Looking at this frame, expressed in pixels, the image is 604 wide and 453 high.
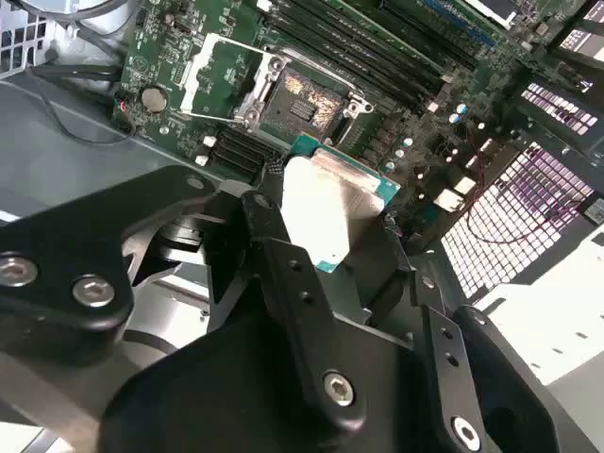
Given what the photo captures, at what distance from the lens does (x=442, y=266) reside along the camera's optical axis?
32.6 centimetres

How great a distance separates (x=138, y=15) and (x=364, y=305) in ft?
0.894

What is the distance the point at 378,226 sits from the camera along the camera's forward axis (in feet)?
0.478

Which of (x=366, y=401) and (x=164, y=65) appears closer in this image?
(x=366, y=401)

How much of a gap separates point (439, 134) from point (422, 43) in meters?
0.078

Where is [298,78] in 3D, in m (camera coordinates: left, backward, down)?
(0.001, -0.296, -0.115)

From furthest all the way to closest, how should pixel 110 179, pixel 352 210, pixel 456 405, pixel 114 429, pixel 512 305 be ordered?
pixel 110 179, pixel 512 305, pixel 352 210, pixel 456 405, pixel 114 429

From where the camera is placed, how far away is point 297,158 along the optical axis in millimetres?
136

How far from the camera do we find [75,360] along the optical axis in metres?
0.057

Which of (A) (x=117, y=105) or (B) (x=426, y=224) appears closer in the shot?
(A) (x=117, y=105)

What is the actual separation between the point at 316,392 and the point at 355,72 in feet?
0.923

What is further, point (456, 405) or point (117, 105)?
point (117, 105)

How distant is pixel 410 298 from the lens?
0.360ft

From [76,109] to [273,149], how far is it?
0.170 metres

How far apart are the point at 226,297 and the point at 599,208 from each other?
9.05 inches

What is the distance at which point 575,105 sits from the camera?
0.779 feet

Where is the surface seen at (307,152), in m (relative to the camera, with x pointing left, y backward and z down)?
(-0.003, -0.137, -0.026)

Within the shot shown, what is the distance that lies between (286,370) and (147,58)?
30.2cm

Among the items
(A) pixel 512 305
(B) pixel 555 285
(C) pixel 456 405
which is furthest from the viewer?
(A) pixel 512 305

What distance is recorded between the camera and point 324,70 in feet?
0.967

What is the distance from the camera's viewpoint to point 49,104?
11.49 inches

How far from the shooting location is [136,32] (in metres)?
0.284

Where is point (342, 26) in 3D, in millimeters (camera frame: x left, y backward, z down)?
(-31, -276, -147)
